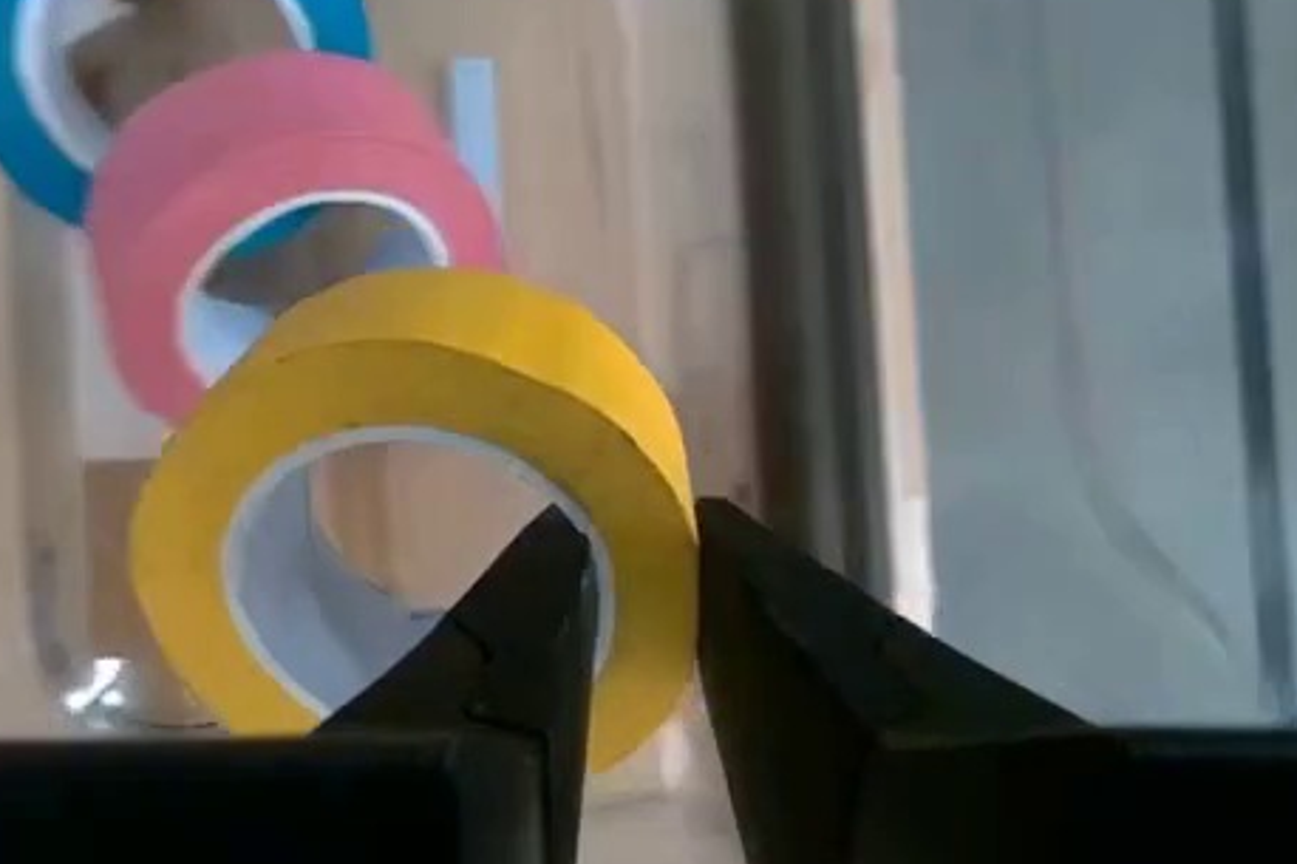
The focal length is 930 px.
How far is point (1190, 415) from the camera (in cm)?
25.1
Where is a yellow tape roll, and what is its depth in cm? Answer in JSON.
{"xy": [448, 358], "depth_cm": 8.9}
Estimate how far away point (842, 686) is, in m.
0.065
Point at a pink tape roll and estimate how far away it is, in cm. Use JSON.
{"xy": [284, 134], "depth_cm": 13.0}
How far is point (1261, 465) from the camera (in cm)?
27.0
